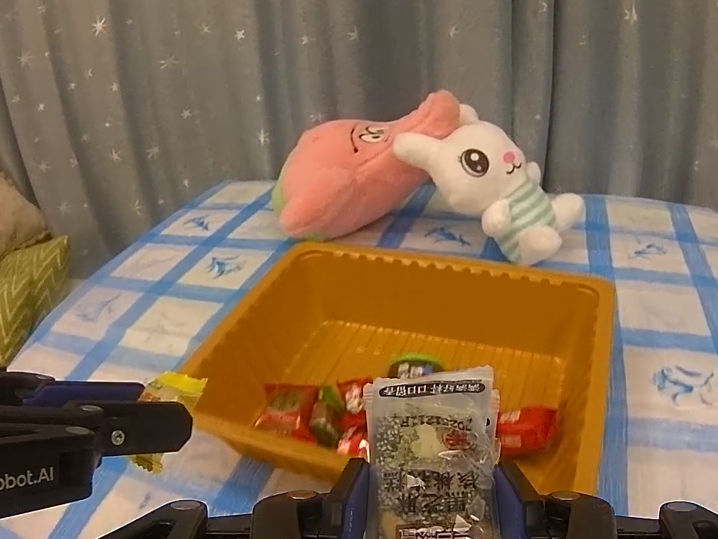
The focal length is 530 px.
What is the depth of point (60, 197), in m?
0.946
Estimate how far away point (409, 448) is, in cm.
14.0
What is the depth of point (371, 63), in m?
0.725
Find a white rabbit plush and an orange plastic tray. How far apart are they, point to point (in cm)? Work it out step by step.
White rabbit plush: pixel (478, 169), depth: about 47.8 cm
Orange plastic tray: pixel (332, 313), depth: about 46.1 cm
Gap across the image: about 18.9 cm
Depth gap = 47.8 - 46.1 = 1.7 cm
Total distance = sqrt(gap across the image^2 + depth gap^2) = sqrt(18.9^2 + 1.7^2) = 19.0 cm
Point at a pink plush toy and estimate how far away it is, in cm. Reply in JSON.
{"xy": [344, 176], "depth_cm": 52.6}
